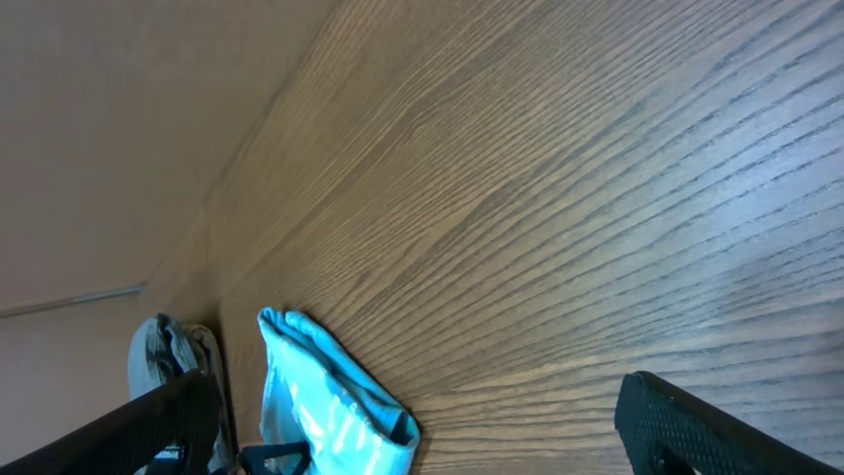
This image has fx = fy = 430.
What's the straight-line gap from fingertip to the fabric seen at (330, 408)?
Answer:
336 mm
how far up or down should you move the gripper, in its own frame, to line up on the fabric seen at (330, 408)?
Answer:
239 mm down
